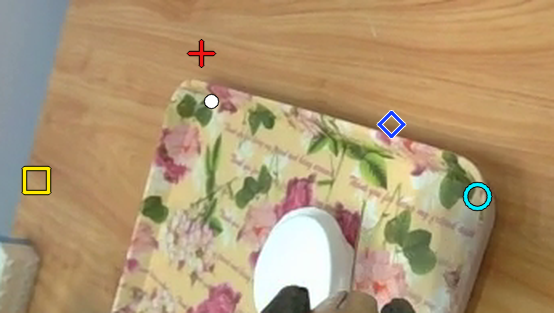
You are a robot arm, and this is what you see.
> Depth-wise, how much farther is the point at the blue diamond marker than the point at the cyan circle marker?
2.3 inches more distance.
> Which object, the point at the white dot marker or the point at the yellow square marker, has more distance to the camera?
The point at the yellow square marker, it's more distant.
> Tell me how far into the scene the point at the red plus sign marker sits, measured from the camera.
It's about 20.5 inches away.
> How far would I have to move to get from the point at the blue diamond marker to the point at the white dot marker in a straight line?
My estimate is 6.9 inches.
